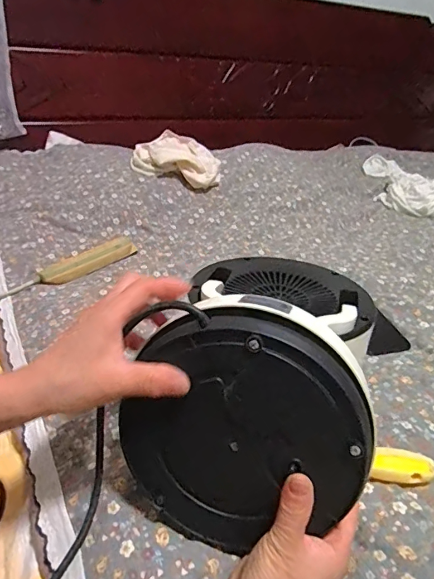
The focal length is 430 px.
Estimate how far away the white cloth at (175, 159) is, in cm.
101.0
